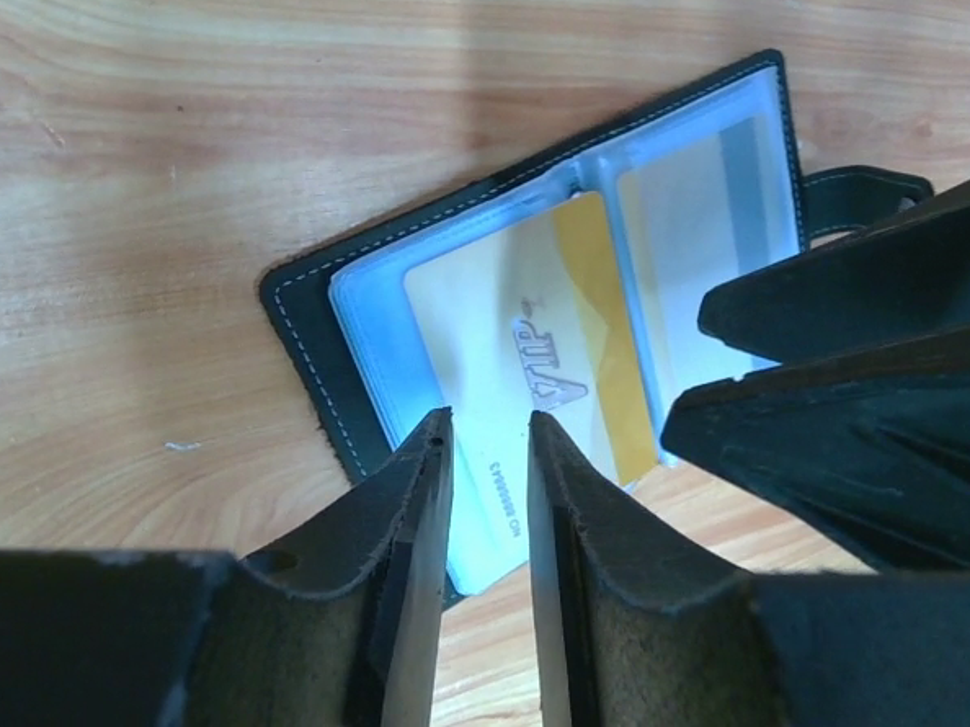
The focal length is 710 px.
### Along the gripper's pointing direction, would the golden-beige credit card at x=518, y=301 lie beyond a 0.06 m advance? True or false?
False

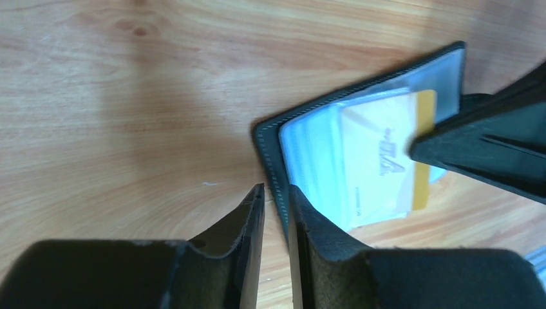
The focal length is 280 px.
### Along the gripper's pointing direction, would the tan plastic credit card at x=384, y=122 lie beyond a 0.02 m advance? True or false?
True

